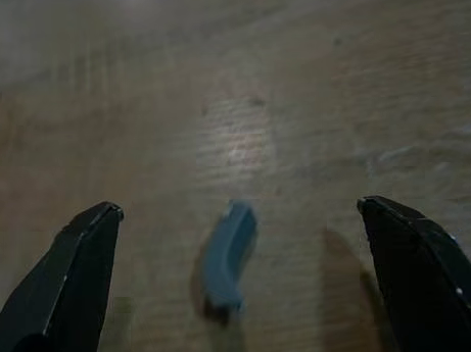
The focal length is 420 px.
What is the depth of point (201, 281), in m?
0.125
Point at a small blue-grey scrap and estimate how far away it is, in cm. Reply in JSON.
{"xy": [233, 236], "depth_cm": 13.0}
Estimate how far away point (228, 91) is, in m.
0.183
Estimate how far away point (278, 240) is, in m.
0.131
